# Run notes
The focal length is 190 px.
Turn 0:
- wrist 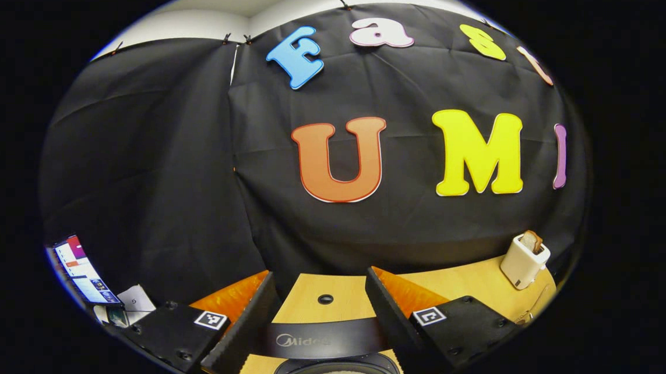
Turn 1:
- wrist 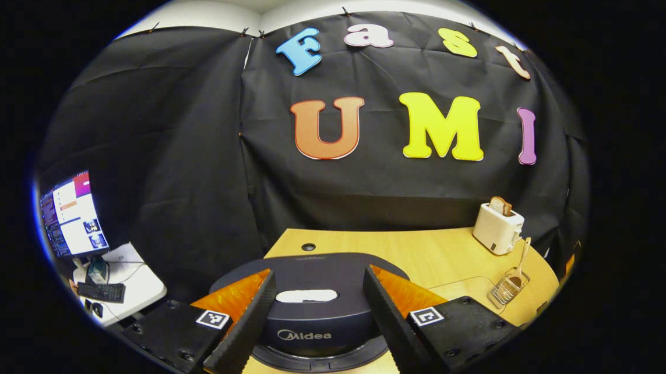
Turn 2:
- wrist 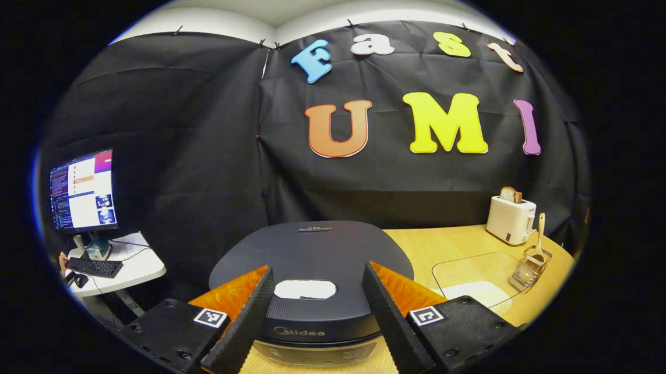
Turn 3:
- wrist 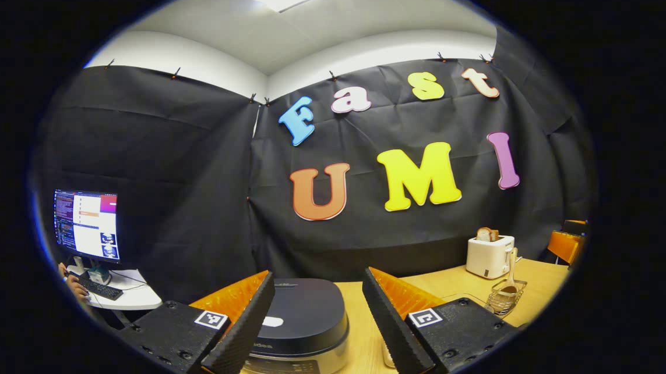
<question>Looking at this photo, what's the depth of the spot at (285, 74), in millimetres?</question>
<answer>It's 1740 mm away.</answer>
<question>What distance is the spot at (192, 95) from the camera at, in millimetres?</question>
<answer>710 mm, roughly.</answer>
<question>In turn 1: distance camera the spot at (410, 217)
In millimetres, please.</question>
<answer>About 720 mm.</answer>
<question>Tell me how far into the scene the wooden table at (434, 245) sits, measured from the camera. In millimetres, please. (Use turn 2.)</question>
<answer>I'd say 532 mm.</answer>
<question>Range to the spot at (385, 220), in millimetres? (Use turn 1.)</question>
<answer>Depth: 749 mm.</answer>
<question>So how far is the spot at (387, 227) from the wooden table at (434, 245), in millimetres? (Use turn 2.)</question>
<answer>246 mm</answer>
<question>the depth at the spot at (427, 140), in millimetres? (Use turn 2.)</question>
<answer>I'd estimate 633 mm.</answer>
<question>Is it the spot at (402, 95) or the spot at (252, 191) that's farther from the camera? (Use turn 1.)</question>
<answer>The spot at (252, 191) is the more distant one.</answer>
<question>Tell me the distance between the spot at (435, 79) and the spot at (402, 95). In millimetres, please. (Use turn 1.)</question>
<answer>~173 mm</answer>
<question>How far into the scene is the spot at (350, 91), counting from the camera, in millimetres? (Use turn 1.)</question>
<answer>The spot at (350, 91) sits about 673 mm away.</answer>
